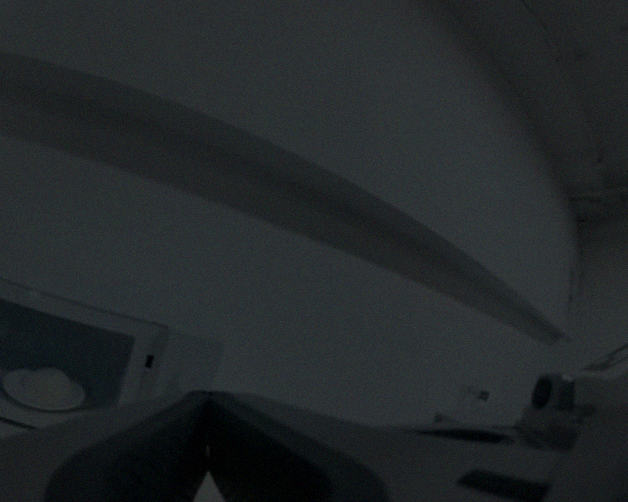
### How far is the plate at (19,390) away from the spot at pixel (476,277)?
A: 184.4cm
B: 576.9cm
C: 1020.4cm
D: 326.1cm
A: 184.4cm

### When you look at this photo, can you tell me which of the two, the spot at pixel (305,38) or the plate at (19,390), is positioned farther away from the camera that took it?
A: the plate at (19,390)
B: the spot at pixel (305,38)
B: the spot at pixel (305,38)

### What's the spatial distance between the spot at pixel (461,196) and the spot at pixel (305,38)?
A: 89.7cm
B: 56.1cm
A: 89.7cm

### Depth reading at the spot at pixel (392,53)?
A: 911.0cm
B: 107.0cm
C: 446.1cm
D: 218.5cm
B: 107.0cm

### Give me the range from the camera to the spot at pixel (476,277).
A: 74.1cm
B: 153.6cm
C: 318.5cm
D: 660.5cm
B: 153.6cm

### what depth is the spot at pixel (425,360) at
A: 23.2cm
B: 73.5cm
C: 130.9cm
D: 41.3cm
C: 130.9cm

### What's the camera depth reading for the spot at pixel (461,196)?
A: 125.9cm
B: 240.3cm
A: 125.9cm

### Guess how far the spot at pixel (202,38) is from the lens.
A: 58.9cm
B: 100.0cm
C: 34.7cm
A: 58.9cm

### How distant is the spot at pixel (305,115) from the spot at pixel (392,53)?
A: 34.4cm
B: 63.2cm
B: 63.2cm

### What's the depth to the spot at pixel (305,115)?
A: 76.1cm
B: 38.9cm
A: 76.1cm

